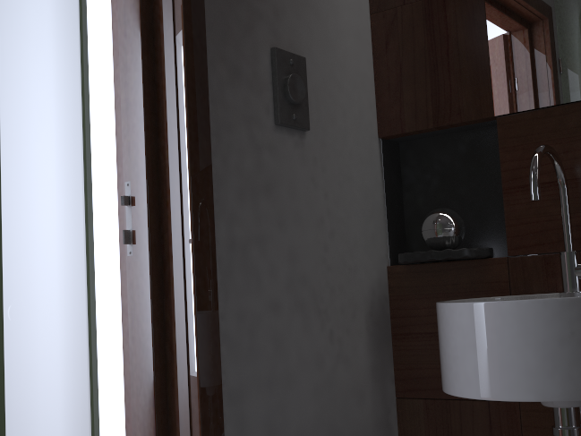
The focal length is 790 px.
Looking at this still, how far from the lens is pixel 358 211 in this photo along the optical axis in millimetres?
1858

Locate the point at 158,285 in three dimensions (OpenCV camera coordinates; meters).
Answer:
(-0.24, 0.12, 1.44)

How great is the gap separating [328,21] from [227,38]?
0.37 meters

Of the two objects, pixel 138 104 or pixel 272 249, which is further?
pixel 272 249

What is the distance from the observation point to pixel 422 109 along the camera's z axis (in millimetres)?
1891

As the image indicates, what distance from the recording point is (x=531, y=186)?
58.5 inches

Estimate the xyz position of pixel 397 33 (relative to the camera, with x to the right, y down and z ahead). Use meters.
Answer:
(0.27, -0.46, 1.94)

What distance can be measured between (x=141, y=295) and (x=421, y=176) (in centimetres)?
87

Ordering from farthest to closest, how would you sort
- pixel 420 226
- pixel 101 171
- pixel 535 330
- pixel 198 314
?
1. pixel 101 171
2. pixel 420 226
3. pixel 198 314
4. pixel 535 330

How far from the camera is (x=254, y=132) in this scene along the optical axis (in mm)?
1582

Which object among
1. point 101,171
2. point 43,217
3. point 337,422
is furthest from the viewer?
point 101,171

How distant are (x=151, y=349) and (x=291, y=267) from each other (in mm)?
351

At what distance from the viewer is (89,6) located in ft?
10.9

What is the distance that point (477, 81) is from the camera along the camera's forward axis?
181 centimetres

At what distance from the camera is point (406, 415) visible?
1885 millimetres

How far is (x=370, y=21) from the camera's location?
1.99 meters

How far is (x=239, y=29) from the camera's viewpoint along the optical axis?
1577mm

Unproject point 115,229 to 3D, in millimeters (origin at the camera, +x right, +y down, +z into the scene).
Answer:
(-721, 47, 3318)

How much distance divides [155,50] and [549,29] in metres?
0.85

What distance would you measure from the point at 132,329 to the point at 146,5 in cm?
60

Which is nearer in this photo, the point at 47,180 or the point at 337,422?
the point at 47,180

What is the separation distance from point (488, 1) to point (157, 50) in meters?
0.79

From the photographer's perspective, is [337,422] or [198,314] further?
[337,422]
